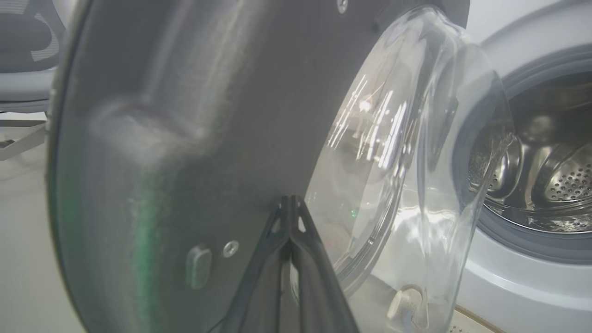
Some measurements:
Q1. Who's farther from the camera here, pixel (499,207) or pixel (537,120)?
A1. Pixel (499,207) is further away.

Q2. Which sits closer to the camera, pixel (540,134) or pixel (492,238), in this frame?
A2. Pixel (540,134), I think.

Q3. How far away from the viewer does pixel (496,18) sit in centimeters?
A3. Maybe 30.0 cm.

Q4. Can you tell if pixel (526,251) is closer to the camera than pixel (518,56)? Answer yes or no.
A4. No

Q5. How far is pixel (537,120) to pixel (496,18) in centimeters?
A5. Around 16.6 cm, point to point.

